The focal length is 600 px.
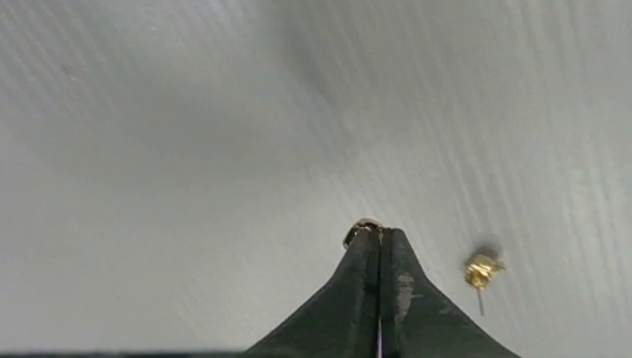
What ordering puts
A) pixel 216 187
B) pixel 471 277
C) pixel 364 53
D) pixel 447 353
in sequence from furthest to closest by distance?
pixel 471 277
pixel 216 187
pixel 364 53
pixel 447 353

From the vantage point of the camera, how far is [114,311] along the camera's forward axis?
0.207 metres

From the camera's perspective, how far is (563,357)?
23.0 cm

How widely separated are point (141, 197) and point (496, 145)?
0.100 m

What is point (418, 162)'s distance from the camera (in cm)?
16.7

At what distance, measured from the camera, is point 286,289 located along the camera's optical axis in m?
0.202

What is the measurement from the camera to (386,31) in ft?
0.466

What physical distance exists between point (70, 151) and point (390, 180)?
0.086 m

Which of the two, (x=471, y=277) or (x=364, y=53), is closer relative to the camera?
(x=364, y=53)

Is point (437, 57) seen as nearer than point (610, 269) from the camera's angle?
Yes

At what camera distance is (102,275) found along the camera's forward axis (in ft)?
0.645

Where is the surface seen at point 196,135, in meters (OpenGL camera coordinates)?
(-0.030, 0.011, -0.162)

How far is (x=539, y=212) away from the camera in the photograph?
18.0 cm

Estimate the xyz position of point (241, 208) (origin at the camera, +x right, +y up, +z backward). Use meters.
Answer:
(-0.021, -0.008, -0.178)

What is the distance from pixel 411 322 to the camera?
0.280 ft

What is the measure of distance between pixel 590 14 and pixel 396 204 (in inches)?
2.95

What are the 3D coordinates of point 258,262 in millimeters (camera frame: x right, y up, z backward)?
(-17, -26, -193)

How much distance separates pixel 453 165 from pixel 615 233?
65 mm

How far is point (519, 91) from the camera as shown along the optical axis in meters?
0.152

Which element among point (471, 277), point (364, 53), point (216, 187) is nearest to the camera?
point (364, 53)

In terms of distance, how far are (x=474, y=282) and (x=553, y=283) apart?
0.101 ft

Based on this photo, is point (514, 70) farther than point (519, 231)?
No

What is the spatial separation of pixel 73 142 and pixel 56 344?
0.294 feet
